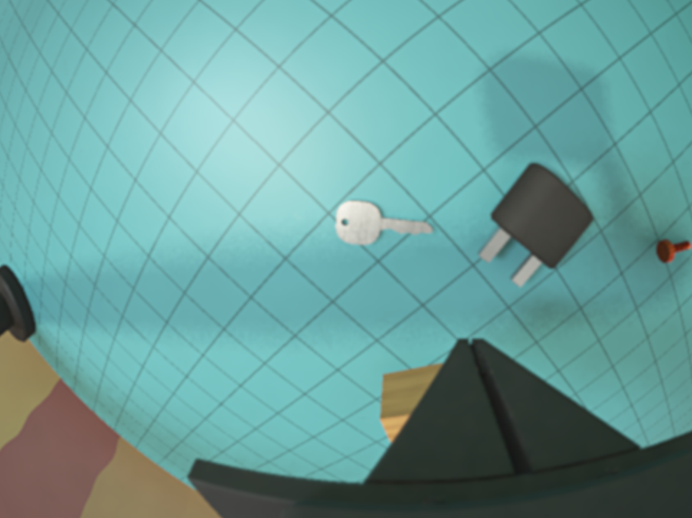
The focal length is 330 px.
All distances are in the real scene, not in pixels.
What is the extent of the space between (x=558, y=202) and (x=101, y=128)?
10.10 inches

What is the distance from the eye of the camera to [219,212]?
16.5 cm

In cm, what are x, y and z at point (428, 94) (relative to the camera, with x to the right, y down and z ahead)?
(3.4, -7.4, 12.9)

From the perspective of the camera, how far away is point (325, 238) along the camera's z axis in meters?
0.162

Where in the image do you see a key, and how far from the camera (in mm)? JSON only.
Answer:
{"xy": [371, 223], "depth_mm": 152}

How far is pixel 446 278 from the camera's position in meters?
0.160

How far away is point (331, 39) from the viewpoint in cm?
12.6

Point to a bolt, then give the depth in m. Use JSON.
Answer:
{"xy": [669, 249], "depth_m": 0.117}

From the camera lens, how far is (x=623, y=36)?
94 mm

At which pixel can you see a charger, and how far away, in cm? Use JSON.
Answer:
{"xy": [537, 220], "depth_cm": 11.8}

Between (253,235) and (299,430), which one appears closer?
(253,235)

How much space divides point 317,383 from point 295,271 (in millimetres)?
79

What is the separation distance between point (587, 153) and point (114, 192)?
27.2cm

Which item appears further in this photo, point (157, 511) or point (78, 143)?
point (157, 511)

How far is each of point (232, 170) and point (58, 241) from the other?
0.186 meters

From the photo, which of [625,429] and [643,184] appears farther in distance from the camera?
[625,429]

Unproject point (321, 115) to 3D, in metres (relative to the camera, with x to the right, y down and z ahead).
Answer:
(-0.013, -0.066, 0.140)

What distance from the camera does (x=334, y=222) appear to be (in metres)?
0.158

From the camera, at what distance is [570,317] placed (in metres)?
0.156

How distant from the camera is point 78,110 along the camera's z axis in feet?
0.505
